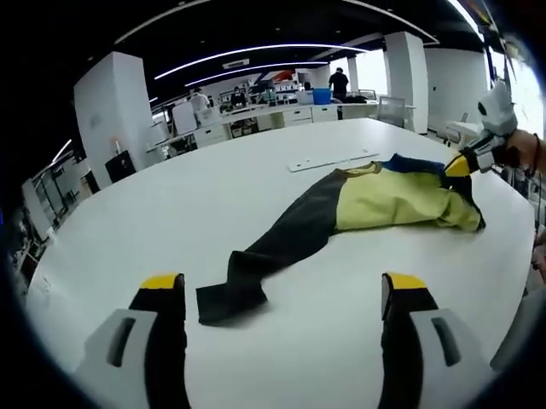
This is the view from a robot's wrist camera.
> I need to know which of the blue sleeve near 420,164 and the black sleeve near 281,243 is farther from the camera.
The blue sleeve
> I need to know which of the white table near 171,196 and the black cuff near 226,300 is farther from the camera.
The white table
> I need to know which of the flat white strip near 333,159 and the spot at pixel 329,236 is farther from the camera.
The flat white strip near 333,159
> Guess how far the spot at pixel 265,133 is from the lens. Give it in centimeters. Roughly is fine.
Approximately 96 cm
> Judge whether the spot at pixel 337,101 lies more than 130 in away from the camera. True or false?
False
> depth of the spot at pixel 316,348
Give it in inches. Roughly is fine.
Approximately 5 in
